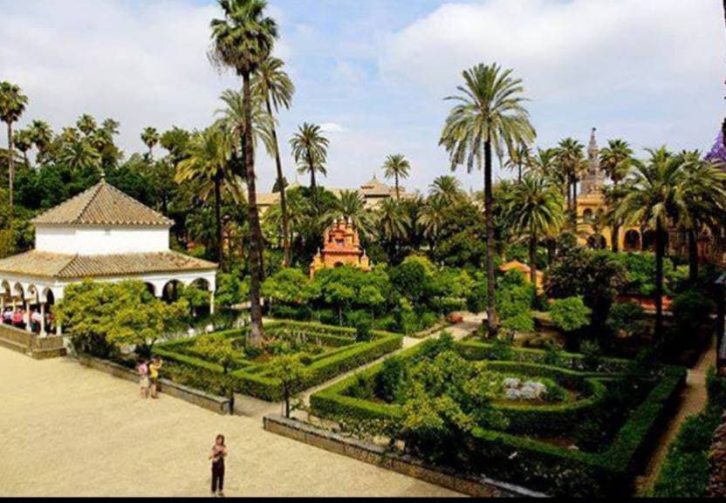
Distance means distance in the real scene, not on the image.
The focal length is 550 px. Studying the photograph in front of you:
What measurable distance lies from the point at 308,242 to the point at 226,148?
19559 mm

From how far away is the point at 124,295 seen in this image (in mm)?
23266

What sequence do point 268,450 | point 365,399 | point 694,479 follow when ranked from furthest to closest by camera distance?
point 365,399 > point 268,450 > point 694,479

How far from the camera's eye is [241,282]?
3469 centimetres

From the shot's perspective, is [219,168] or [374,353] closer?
[374,353]

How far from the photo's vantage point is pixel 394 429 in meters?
14.2

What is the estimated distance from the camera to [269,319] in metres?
35.2

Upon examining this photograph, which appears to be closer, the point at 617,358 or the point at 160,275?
the point at 617,358

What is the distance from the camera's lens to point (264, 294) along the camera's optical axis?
33156 millimetres

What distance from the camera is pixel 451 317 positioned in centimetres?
3541

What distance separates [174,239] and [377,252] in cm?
1934

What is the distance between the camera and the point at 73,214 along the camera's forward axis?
30375mm

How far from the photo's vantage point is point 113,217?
101 ft

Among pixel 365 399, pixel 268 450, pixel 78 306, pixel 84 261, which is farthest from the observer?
pixel 84 261

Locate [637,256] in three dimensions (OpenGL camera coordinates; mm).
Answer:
(24074, -459, -48625)

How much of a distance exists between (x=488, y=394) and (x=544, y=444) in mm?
2261

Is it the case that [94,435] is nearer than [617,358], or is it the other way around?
[94,435]

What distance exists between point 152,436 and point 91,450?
1.60 metres

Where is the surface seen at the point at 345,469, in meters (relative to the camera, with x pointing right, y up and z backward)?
(-0.44, -5.33, -13.53)

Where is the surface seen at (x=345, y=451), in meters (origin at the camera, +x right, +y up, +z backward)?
(-0.46, -5.18, -14.38)

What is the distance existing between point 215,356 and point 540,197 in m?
26.2

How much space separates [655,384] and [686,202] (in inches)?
454

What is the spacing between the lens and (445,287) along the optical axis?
35031 millimetres
